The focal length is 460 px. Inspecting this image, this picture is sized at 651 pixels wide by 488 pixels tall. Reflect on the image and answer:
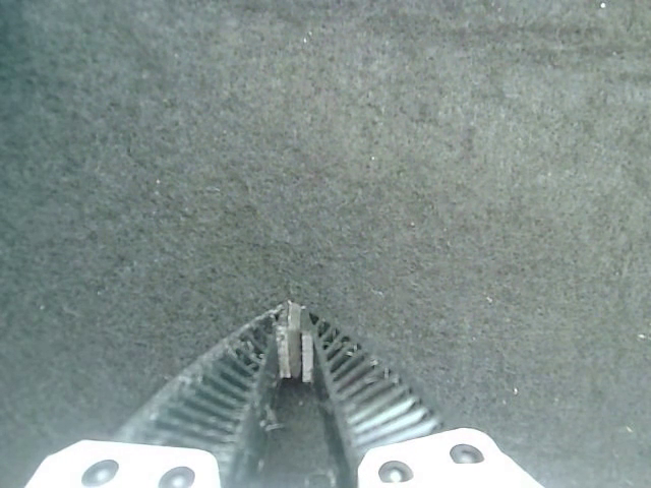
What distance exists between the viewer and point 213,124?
0.421 feet

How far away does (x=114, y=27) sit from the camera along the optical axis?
0.129 metres

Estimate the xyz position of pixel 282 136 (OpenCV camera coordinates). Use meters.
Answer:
(-0.011, -0.028, 0.129)

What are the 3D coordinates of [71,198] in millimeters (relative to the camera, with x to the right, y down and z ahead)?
(-67, -11, 126)

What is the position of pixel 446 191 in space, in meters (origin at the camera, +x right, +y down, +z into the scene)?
(0.035, -0.013, 0.129)

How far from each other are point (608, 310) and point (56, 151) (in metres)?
0.159

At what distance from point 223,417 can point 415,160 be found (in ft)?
0.270

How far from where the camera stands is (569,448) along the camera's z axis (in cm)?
12.8

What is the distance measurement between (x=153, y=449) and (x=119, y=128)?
0.086 metres

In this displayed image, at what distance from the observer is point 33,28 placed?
0.128 m

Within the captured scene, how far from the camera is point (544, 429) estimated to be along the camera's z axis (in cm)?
12.8

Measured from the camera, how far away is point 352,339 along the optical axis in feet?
0.387

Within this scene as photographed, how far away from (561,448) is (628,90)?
0.102 meters

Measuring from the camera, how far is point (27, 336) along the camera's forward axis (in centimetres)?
12.4

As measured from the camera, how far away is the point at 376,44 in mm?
130

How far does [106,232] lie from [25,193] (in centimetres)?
2.4

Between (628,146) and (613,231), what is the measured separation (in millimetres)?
24

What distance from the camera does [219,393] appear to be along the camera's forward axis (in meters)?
0.099
